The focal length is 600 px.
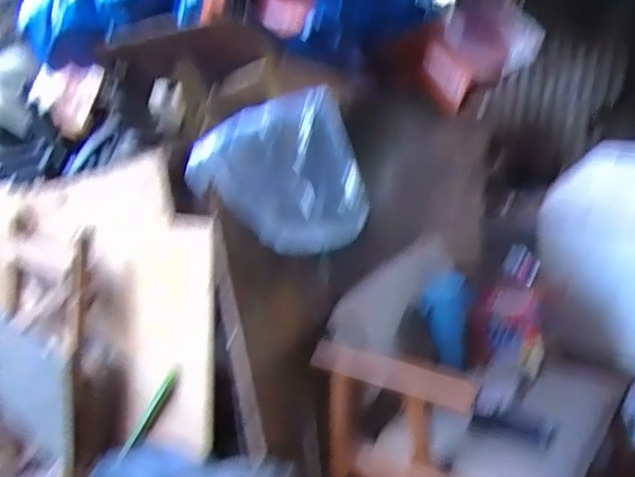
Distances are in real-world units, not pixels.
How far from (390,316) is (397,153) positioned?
1.453 ft

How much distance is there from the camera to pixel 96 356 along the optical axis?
1746 mm

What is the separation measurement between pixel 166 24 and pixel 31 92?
955 millimetres

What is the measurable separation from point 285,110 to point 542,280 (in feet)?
2.983

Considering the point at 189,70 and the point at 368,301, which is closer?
the point at 368,301

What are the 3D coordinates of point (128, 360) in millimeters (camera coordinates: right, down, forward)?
(-555, 359, 1764)

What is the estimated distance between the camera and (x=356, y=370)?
1.352 metres

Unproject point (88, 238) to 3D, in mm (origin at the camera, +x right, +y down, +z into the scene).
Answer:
(-656, 1, 1716)

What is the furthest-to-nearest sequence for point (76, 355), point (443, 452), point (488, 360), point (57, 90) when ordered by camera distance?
point (57, 90)
point (76, 355)
point (488, 360)
point (443, 452)

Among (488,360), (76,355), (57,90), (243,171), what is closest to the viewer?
(243,171)

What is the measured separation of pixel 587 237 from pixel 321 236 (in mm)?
848

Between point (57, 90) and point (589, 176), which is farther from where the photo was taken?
point (57, 90)

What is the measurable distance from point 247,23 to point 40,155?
120.7cm

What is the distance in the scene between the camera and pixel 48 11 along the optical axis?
161.6 cm

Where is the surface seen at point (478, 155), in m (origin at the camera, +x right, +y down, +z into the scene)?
(0.449, -0.231, 1.673)

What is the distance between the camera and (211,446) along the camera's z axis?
1.576 metres

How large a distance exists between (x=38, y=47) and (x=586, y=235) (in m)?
1.575

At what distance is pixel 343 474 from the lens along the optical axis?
1.392m

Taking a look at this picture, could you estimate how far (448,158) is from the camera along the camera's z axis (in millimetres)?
1642

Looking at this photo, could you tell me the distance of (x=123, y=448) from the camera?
1.708 m

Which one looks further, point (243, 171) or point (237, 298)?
point (237, 298)

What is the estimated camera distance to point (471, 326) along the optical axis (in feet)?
5.205

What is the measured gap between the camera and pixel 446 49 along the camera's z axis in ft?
4.945
